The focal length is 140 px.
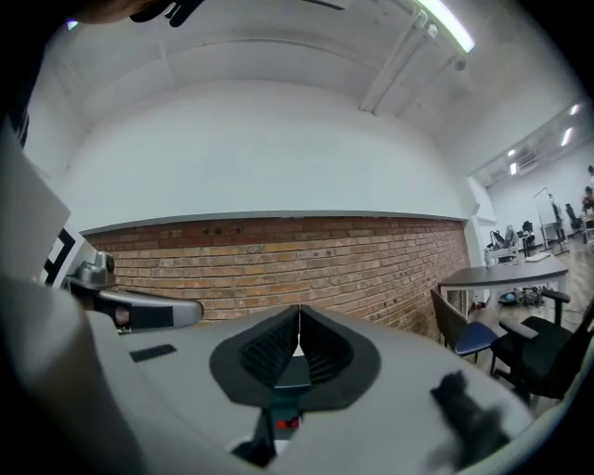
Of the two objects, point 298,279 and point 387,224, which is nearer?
point 298,279

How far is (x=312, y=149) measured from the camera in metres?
0.87

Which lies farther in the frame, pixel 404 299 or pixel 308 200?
pixel 404 299

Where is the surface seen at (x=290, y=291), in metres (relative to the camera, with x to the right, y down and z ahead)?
(-0.050, 0.307, 0.755)

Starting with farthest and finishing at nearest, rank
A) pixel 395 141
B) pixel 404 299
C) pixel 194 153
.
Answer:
pixel 395 141, pixel 404 299, pixel 194 153

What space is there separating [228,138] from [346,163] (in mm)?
829

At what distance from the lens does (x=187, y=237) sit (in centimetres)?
70.3

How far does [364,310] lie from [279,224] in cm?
78.0

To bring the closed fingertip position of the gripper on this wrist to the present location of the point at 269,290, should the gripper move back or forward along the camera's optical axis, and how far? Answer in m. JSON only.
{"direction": "forward", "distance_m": 0.628}

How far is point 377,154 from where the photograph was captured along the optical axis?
1.03 meters

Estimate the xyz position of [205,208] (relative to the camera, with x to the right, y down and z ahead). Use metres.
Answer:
(-0.476, -0.147, 0.633)

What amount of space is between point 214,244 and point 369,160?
4.138 feet

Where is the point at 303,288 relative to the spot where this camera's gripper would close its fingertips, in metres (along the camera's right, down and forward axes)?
(0.036, 0.239, 0.669)

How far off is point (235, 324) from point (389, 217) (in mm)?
1276

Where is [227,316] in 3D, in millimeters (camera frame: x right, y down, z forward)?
(-384, 432, 652)

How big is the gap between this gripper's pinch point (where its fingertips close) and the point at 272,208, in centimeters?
64.7

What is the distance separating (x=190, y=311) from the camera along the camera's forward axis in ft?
0.34

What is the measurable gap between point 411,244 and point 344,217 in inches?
28.04

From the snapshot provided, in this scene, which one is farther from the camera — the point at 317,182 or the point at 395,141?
the point at 395,141

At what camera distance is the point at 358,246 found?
91.7 cm

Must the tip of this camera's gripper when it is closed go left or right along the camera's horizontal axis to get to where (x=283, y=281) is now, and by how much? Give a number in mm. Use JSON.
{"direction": "left", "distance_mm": 79}

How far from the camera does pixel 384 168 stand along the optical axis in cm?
100.1

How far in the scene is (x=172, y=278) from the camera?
63.0cm

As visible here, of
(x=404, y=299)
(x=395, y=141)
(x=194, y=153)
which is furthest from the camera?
(x=395, y=141)

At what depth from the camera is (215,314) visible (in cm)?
64.1

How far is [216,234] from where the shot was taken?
2.452 ft

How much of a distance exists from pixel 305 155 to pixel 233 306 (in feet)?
3.32
